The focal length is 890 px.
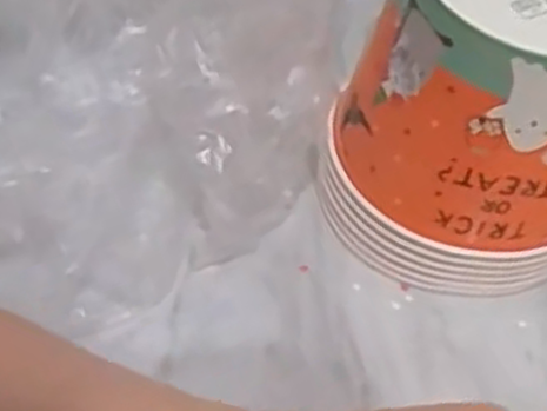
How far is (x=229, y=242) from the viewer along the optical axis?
20.87 inches

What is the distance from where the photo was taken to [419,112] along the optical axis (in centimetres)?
45.7

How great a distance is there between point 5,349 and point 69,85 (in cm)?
24.3

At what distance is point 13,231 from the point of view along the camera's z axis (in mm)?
495

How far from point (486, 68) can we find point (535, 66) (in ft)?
0.072

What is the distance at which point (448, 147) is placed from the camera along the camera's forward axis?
45.6 cm

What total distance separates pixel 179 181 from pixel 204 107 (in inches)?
2.75

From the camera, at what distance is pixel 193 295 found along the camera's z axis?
0.515 meters

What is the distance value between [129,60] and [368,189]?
0.527 feet

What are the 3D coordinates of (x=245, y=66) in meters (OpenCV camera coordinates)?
(-0.015, -0.075, 0.483)

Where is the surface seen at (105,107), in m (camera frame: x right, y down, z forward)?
(-0.100, -0.058, 0.526)

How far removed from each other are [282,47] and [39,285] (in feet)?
0.623

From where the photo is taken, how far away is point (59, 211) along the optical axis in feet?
1.630

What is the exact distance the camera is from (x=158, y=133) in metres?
0.533

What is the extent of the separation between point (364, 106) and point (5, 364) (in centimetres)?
25.1

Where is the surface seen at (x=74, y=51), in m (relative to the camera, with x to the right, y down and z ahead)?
(-0.122, -0.095, 0.542)

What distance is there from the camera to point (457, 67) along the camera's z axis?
1.409 ft

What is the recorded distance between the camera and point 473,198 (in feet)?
1.551
